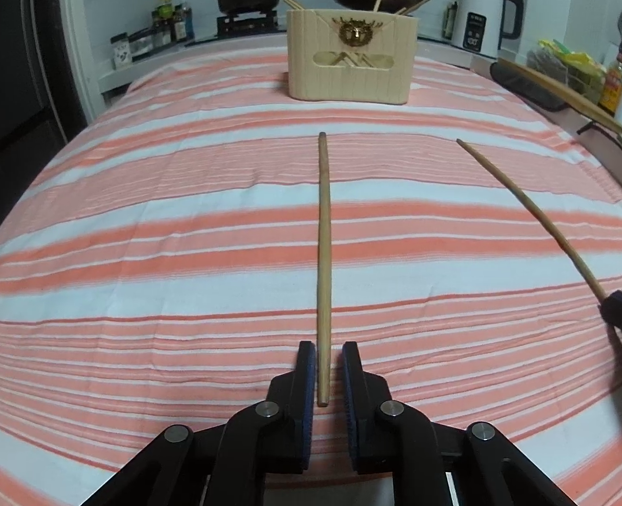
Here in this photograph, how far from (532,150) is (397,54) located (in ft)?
0.668

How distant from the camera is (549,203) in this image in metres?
0.206

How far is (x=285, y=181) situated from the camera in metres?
0.216

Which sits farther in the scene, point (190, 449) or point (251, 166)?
point (251, 166)

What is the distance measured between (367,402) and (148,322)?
4.62 inches

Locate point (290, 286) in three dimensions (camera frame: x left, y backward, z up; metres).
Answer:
(0.010, -0.150, -0.017)

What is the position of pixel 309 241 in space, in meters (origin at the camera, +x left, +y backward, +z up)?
(0.001, -0.172, 0.007)

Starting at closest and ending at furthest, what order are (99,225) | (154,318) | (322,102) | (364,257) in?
(154,318) → (364,257) → (99,225) → (322,102)

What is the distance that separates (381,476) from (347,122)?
0.303 meters

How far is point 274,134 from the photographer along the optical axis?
27.3 centimetres

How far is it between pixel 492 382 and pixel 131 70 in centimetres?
92.4

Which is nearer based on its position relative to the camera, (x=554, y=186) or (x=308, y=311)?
(x=308, y=311)

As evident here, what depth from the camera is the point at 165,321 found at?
13.7 centimetres

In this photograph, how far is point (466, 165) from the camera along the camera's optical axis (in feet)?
0.778

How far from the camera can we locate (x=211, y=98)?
1.230 feet

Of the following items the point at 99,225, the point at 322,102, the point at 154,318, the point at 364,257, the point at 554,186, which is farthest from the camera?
the point at 322,102

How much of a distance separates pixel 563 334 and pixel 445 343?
8.3 centimetres

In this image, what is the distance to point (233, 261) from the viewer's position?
6.44 inches

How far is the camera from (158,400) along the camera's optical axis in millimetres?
108

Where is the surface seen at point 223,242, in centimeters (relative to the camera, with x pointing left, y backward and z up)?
(5.3, -17.4, 0.7)

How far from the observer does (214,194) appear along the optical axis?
20.9 cm

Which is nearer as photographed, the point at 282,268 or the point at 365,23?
the point at 282,268

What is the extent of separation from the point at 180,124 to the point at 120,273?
0.234m
